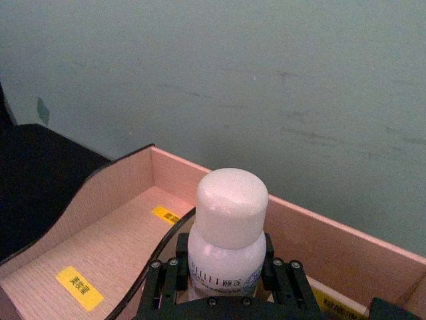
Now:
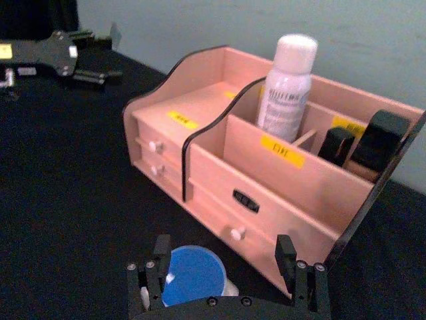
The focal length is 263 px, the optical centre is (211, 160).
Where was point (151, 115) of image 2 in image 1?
[29, 284]
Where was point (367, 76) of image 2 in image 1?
[334, 171]
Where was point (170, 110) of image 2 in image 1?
[64, 266]
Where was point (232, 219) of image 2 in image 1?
out of view
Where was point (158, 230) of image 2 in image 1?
out of view
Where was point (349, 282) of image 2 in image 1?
out of view
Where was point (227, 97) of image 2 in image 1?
[157, 219]
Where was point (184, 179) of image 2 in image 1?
out of view
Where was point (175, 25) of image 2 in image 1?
[103, 104]
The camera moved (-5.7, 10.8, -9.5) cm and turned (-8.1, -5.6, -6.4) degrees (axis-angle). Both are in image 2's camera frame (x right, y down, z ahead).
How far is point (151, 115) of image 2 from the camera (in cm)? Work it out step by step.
Match in image 1: (29, 284)
Lens distortion: small
With the camera's turn undone = (29, 284) rotated by (8.1, 5.6, 6.4) degrees = (63, 218)
Parallax in y = 218 - 115 = 103 px
Pixels from centre = 218 - 160 = 58 px
Depth = (focal length · move down - pixels from centre · move ahead) / parallax = (263 · 10.8 - 58 · (-9.5)) / 103 = (2840.4 - (-551)) / 103 = 3391.4 / 103 = 32.9 cm
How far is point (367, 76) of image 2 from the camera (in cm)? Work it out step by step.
Match in image 1: (334, 171)
Lens distortion: small
With the camera's turn undone = (334, 171) rotated by (8.1, 5.6, 6.4) degrees = (367, 149)
Parallax in y = 149 - 76 = 73 px
Pixels from centre = 149 - 160 = -11 px
Depth = (focal length · move down - pixels from centre · move ahead) / parallax = (263 · 10.8 - (-11) · (-9.5)) / 73 = (2840.4 - 104.5) / 73 = 2735.9 / 73 = 37.5 cm
